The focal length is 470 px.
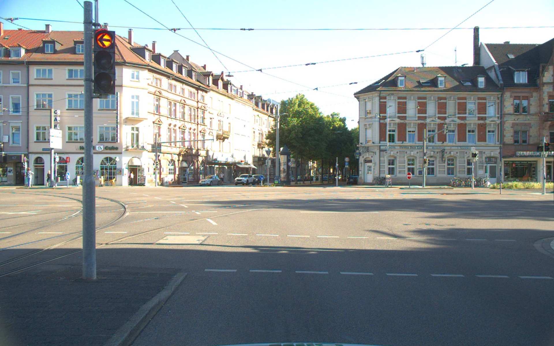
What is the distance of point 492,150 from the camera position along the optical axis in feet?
190

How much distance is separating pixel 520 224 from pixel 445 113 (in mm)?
47237

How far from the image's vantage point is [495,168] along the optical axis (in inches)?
2302

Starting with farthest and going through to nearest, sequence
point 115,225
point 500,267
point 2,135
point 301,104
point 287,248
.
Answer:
point 301,104, point 2,135, point 115,225, point 287,248, point 500,267

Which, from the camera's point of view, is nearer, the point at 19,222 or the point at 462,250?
the point at 462,250

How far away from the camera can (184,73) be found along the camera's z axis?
237 ft

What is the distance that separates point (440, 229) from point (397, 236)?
78.6 inches

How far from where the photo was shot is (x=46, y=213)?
15.6 m

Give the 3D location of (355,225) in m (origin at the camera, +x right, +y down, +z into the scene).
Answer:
(2.05, 1.46, 12.84)

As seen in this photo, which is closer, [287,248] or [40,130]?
[287,248]

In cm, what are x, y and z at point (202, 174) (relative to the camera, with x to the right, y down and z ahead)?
(-1278, 59, 7510)

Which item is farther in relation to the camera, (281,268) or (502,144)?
(502,144)

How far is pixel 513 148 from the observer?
58204mm

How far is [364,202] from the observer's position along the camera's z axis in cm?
2161

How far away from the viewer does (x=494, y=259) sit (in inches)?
331

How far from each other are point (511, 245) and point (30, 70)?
60.5 metres

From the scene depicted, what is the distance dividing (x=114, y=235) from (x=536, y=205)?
18.5 metres

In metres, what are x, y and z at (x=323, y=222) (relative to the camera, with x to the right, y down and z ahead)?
(1.23, 1.44, 13.53)

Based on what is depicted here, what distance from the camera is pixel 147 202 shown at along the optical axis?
846 inches

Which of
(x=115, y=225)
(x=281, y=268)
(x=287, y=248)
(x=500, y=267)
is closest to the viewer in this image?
(x=281, y=268)

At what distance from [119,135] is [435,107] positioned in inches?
1543

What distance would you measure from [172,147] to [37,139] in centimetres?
1698

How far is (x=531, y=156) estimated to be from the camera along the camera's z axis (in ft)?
184
